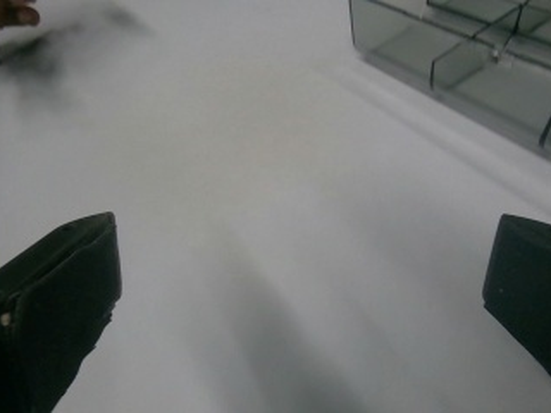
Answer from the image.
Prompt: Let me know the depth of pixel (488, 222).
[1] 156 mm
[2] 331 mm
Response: 1

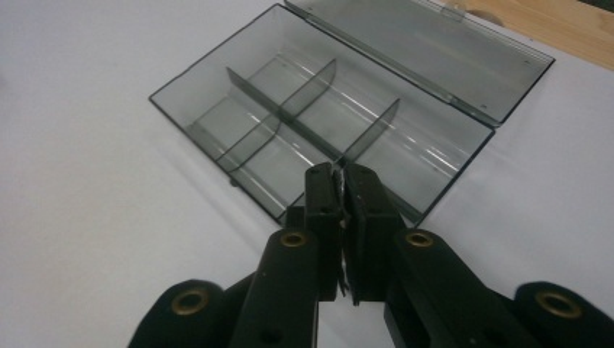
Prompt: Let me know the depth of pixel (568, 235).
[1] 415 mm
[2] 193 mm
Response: 2

